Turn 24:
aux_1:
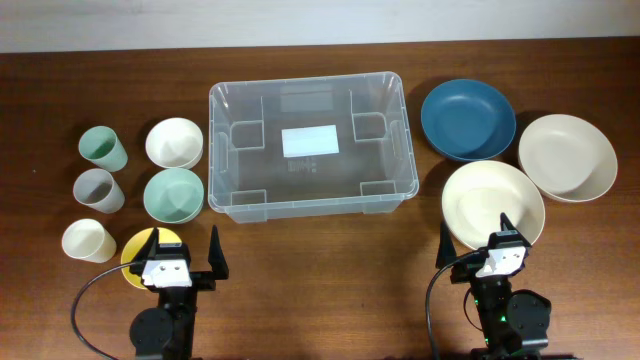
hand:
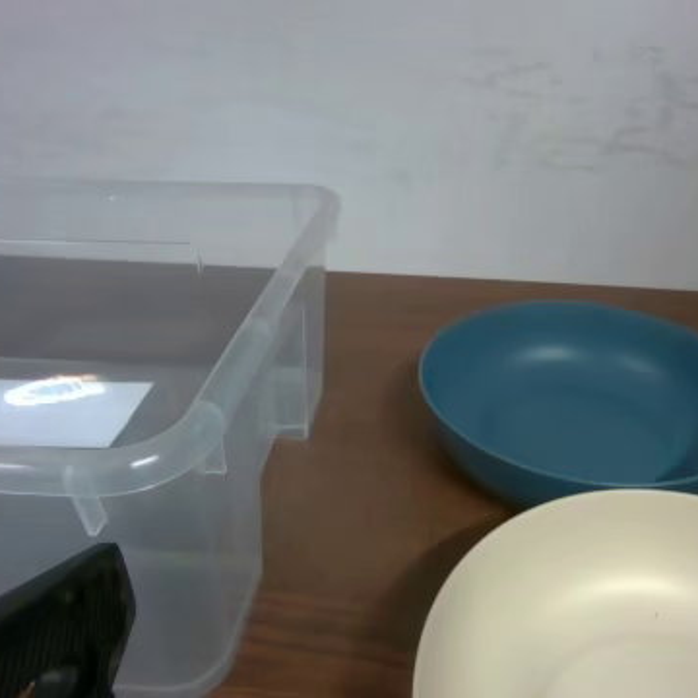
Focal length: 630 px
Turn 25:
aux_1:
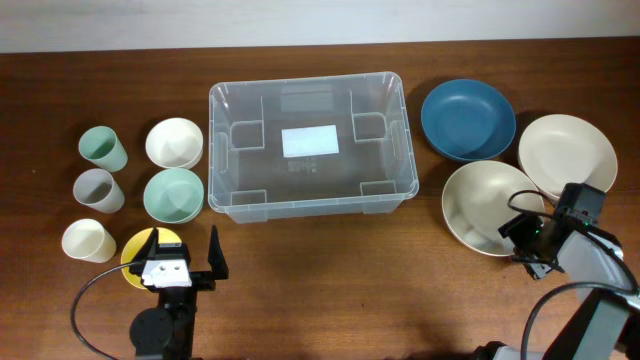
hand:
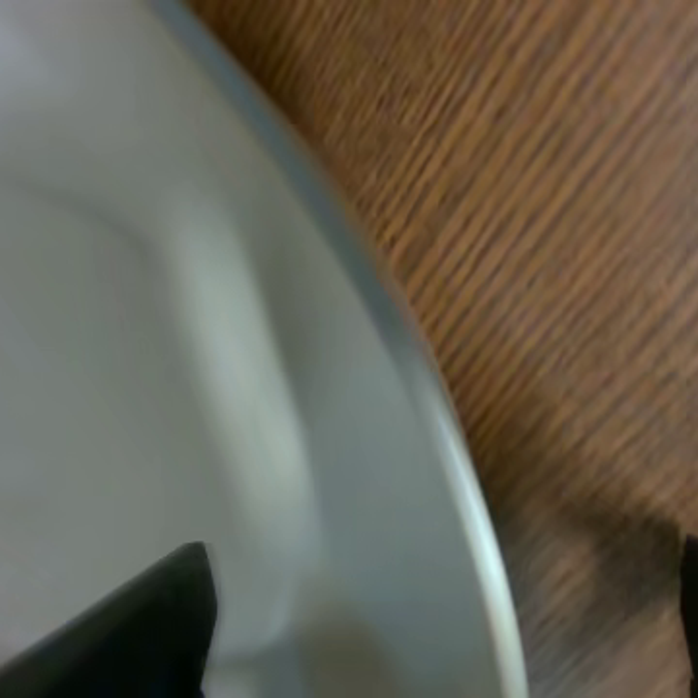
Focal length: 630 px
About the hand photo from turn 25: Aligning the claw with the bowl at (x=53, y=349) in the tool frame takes 0.07 m left and 0.03 m up.
